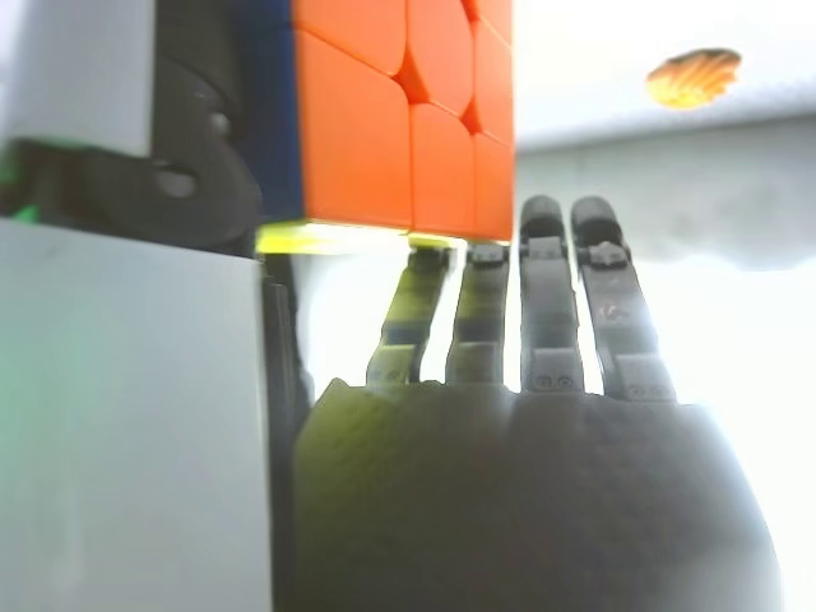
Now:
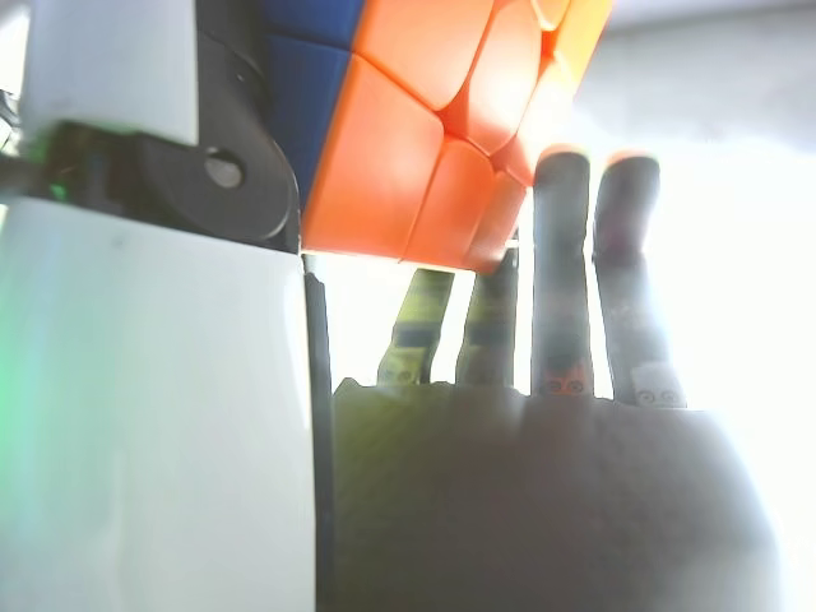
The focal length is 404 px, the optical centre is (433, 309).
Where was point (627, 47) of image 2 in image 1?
[577, 163]
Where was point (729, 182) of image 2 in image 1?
[682, 296]
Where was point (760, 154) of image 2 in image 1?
[708, 269]
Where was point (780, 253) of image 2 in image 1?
[736, 363]
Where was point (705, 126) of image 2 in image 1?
[655, 241]
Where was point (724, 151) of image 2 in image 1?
[675, 265]
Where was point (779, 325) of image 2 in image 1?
[741, 434]
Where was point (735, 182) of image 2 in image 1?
[687, 296]
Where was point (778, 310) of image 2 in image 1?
[738, 419]
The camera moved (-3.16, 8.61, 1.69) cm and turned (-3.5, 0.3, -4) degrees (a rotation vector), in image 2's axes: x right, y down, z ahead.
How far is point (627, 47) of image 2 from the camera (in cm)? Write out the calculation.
Same point in image 1: (577, 163)
Lens distortion: too large to triangulate
Estimated depth: about 35.6 cm
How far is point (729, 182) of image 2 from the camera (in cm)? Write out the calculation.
Same point in image 1: (682, 296)
Lens distortion: too large to triangulate
Estimated depth: about 31.7 cm
